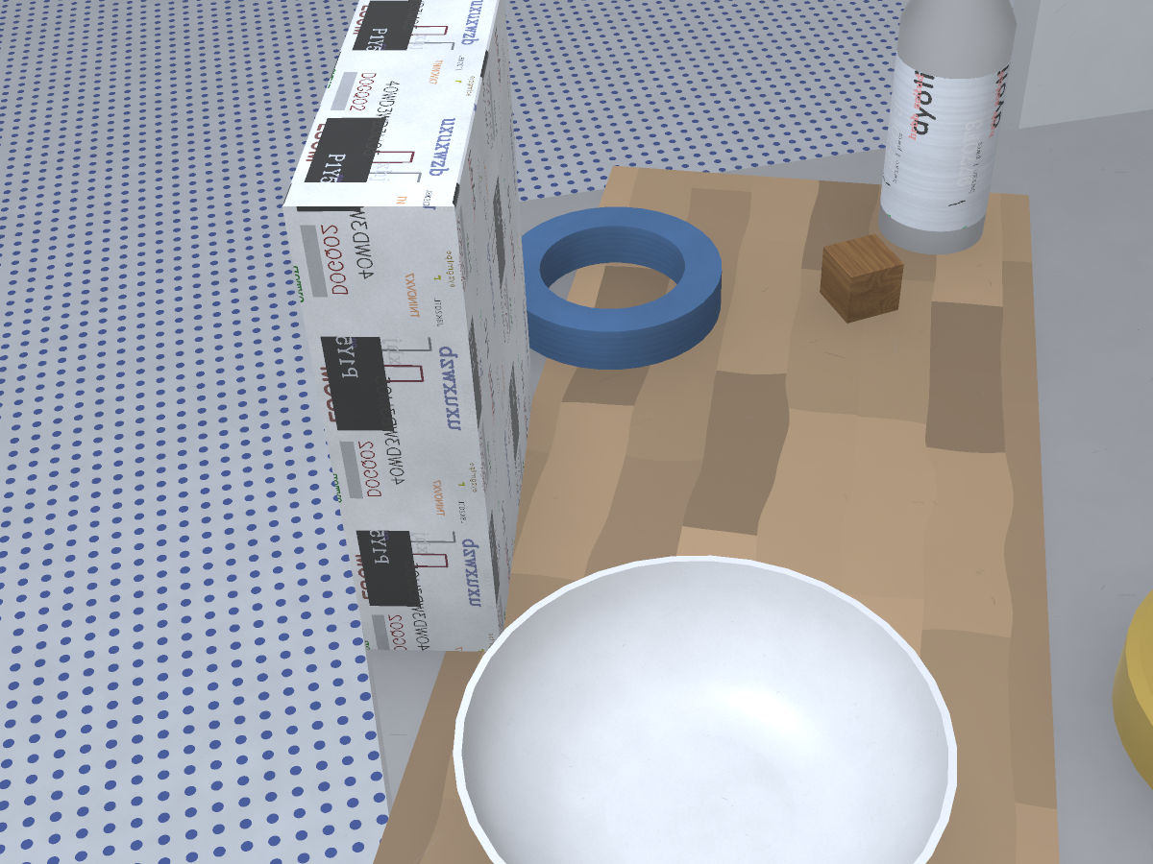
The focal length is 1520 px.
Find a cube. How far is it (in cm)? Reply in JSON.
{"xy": [861, 277], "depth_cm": 77.3}
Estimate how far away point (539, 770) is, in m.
0.567
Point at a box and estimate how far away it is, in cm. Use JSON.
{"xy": [419, 315], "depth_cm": 51.7}
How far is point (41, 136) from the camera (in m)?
2.703
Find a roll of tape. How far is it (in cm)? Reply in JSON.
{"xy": [621, 327], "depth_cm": 75.5}
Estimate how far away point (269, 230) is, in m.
2.444
